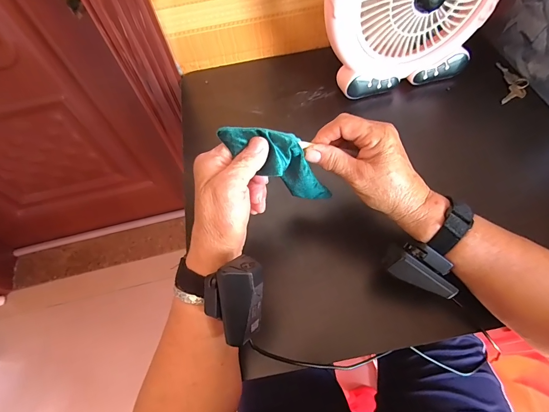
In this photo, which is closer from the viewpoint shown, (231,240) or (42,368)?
(231,240)

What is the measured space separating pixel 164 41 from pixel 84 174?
67.5 cm

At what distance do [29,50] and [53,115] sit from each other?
0.177 m

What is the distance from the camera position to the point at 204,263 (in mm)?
259

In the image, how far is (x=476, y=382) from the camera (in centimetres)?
43.7

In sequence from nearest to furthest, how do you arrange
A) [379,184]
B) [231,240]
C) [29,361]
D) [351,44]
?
[231,240]
[379,184]
[351,44]
[29,361]

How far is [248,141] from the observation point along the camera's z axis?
267 mm

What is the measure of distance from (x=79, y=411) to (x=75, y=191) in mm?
795

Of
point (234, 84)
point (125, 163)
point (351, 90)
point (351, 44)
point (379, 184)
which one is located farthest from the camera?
point (125, 163)

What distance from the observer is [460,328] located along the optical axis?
329 mm

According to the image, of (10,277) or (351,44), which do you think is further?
(10,277)

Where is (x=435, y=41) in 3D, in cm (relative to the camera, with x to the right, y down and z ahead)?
(23.6, -24.2, 44.8)

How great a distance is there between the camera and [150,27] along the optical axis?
46.6 cm

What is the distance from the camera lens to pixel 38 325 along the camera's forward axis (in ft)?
3.904

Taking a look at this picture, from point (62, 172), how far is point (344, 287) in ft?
3.122

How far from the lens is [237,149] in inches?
10.38

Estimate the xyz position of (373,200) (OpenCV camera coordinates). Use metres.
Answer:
(0.097, -0.005, 0.300)

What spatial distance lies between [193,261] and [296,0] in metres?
0.439

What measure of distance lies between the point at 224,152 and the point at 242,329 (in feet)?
0.482

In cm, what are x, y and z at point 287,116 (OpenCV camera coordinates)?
(2.1, -14.1, 48.2)

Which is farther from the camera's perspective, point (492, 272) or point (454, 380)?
point (454, 380)

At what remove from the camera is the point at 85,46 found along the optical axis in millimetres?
626

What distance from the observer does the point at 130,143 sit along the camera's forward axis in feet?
2.911
